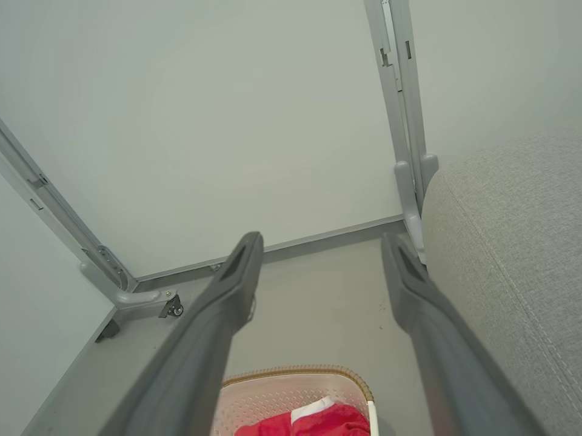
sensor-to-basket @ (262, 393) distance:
51.1 centimeters
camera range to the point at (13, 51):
70.4 centimeters
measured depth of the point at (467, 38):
58.9 centimeters
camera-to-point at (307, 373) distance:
47.2 centimeters
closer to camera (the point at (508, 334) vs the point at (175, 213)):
The point at (508, 334)
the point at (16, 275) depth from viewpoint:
73.3 centimeters
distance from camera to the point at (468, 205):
37.2 centimeters
